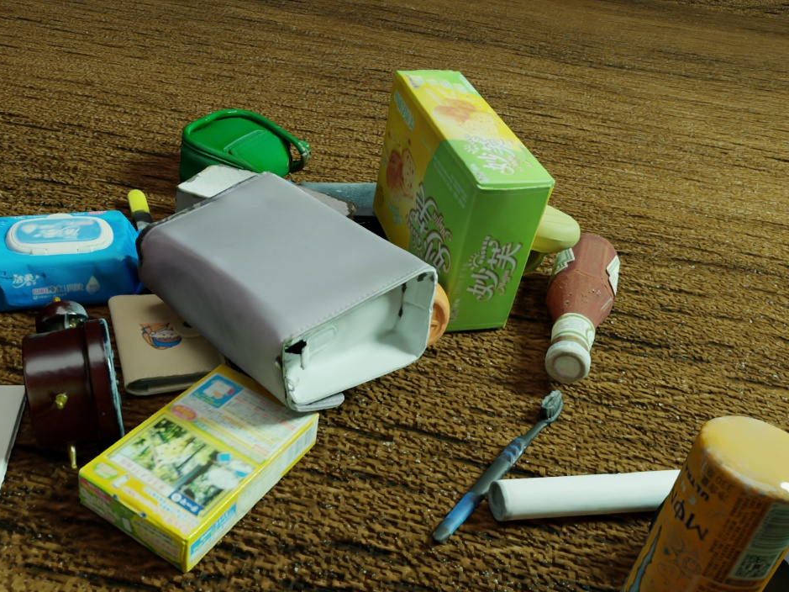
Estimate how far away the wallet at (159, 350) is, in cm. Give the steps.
Endpoints: (118, 357), (223, 357)
Physical size ≈ 8.3 cm
Apparent size = 223 - 118 = 105 px
Focal length ≈ 770 px
Distance = focal length · physical size / apparent size = 770 · 8.3 / 105 = 60.9 cm
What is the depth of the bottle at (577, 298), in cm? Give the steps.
Endpoints: (595, 234), (559, 382)
Physical size ≈ 13.6 cm
Apparent size = √((595 - 559)² + (382 - 234)²) = 152 px
Distance = focal length · physical size / apparent size = 770 · 13.6 / 152 = 68.9 cm
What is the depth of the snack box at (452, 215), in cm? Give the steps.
Endpoints: (456, 71), (456, 330)
Physical size ≈ 23.8 cm
Apparent size = 330 - 71 = 259 px
Distance = focal length · physical size / apparent size = 770 · 23.8 / 259 = 70.8 cm
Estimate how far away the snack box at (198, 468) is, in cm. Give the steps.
Endpoints: (121, 530), (263, 389)
Physical size ≈ 12.9 cm
Apparent size = √((263 - 121)² + (530 - 389)²) = 200 px
Distance = focal length · physical size / apparent size = 770 · 12.9 / 200 = 49.7 cm
